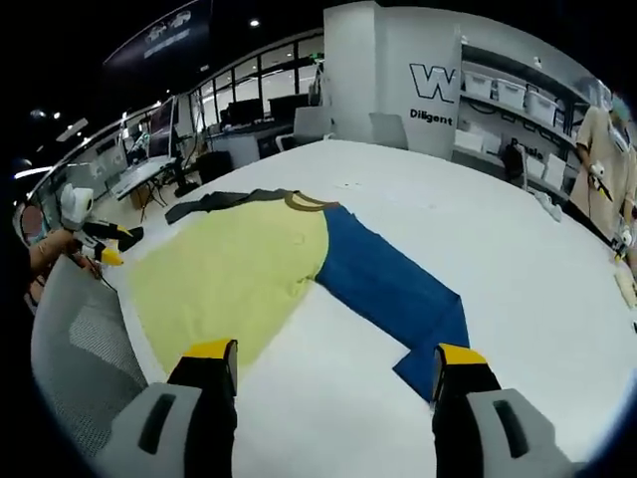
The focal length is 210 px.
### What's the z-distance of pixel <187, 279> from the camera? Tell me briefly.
The depth is 28.6 cm.

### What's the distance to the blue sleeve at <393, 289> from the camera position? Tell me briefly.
It's about 26.9 cm away.

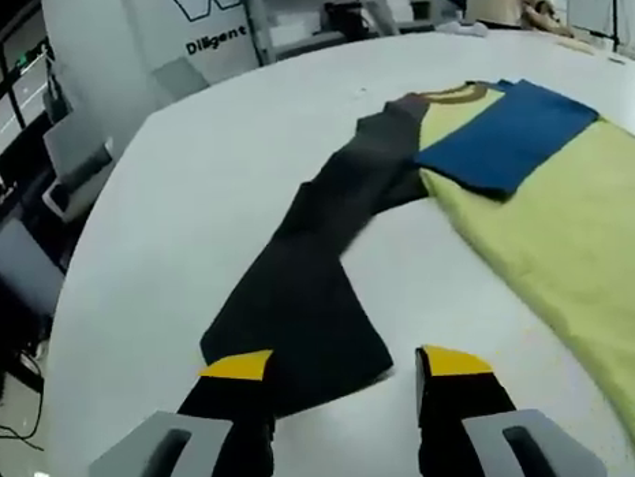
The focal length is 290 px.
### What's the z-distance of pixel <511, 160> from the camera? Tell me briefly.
The depth is 20.6 cm.

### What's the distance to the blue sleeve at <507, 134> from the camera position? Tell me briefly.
It's about 23.7 cm away.

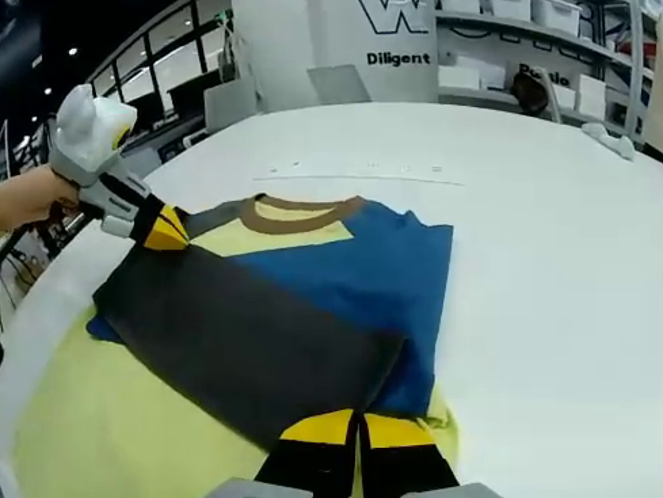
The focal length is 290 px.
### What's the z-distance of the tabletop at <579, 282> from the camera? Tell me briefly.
The depth is 16.0 cm.

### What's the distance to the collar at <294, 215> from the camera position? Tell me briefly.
It's about 28.6 cm away.

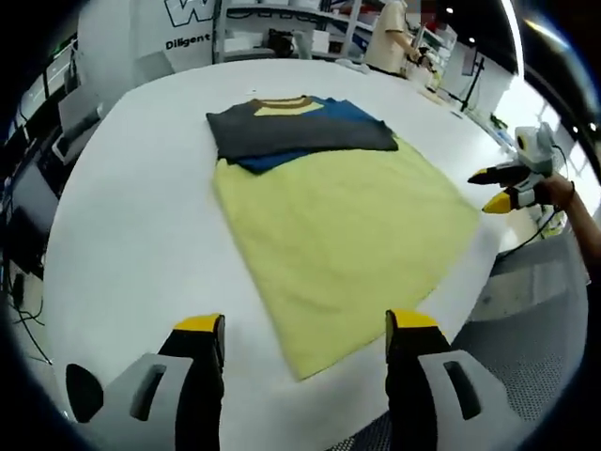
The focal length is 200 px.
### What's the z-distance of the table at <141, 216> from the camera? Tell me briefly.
The depth is 16.7 cm.

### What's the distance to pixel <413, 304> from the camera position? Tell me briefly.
It's about 15.9 cm away.

